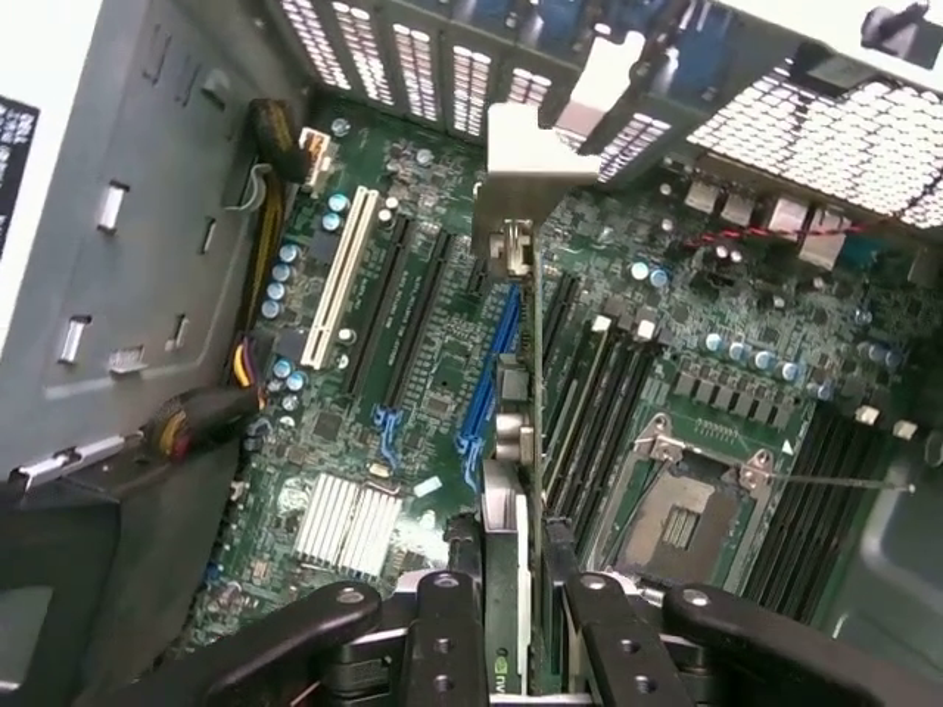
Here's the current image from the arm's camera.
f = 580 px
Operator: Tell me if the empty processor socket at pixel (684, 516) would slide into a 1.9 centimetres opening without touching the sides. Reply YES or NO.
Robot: NO
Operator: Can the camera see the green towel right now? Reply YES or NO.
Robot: NO
